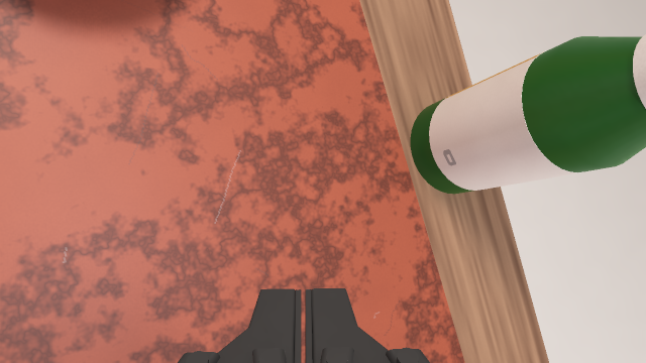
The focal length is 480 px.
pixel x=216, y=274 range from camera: 18.1cm.
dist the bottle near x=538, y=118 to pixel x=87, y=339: 16.7cm.
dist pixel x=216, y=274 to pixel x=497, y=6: 115.2cm.
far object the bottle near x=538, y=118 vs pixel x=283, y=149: Pixel x=283, y=149.
